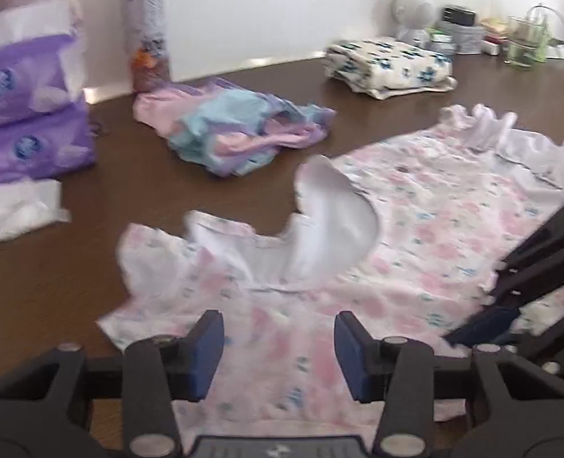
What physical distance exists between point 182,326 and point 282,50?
609mm

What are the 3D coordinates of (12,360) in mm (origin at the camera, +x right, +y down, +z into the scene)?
(-174, 86, 227)

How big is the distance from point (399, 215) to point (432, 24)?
710 millimetres

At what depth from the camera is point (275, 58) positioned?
28.18 inches

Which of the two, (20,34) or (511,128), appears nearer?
(20,34)

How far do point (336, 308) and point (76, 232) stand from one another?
0.224m

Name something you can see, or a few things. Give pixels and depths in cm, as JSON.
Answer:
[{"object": "flowery dress", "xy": [394, 241], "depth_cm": 31.6}]

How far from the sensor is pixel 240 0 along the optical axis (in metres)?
0.624

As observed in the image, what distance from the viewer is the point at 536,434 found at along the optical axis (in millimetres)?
55

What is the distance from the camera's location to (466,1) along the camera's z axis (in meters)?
0.847

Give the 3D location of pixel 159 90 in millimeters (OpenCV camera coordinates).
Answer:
(-171, -193, 556)

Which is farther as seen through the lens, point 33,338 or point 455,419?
point 33,338

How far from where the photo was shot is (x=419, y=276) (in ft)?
0.944

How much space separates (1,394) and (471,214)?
13.65 inches

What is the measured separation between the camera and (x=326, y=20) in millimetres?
719

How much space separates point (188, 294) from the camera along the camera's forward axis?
0.845 ft

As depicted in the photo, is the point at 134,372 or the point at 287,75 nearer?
the point at 134,372

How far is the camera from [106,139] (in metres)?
0.468
